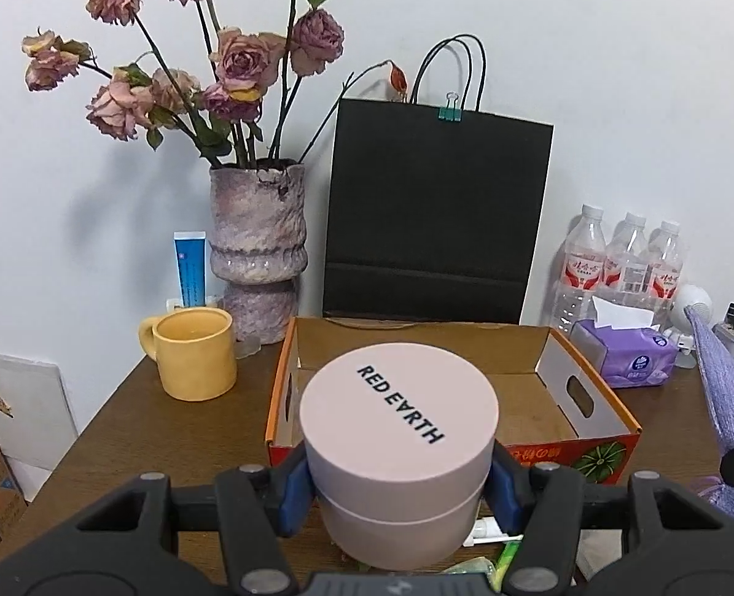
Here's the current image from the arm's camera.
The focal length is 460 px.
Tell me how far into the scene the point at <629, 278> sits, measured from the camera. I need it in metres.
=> Approximately 0.611m.
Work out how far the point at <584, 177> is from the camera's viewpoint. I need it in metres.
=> The point at <584, 177> sits about 0.614m away.
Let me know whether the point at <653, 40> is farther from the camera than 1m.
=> nope
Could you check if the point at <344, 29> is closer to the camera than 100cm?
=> yep
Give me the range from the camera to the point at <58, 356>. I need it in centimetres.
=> Approximately 79.1cm.
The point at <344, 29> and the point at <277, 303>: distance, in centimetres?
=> Just about 39.4cm.
